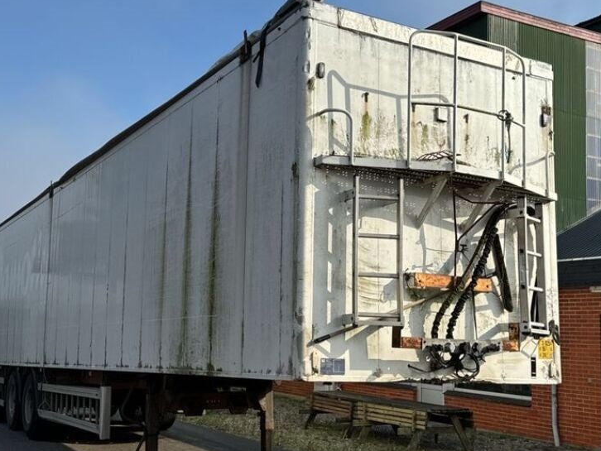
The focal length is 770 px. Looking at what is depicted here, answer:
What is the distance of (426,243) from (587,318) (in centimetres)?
731

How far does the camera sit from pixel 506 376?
6.22 meters

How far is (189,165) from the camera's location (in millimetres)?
7627

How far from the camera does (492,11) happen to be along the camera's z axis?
16056mm

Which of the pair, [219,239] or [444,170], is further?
[219,239]

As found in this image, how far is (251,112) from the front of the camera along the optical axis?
21.2 feet

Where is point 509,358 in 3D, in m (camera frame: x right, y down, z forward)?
(1.71, 1.09, 6.29)

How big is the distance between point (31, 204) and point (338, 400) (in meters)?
6.60

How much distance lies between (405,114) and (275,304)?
1768 millimetres

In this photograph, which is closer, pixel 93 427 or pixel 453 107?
pixel 453 107

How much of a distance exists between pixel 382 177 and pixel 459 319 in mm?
1295

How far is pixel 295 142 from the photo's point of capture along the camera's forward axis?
18.5ft

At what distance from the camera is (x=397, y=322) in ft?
17.8

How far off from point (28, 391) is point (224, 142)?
8.97m

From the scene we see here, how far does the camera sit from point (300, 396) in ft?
68.1

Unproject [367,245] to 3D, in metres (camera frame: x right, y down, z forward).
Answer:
(0.49, 0.15, 5.64)

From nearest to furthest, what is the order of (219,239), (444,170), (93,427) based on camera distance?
(444,170)
(219,239)
(93,427)

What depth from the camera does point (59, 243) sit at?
39.5 feet

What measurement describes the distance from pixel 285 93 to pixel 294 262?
1.34 m

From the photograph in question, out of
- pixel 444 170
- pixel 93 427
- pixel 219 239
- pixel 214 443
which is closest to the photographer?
pixel 444 170

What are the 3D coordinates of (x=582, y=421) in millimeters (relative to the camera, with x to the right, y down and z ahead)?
(4442, 3093, 12133)

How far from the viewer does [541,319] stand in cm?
643
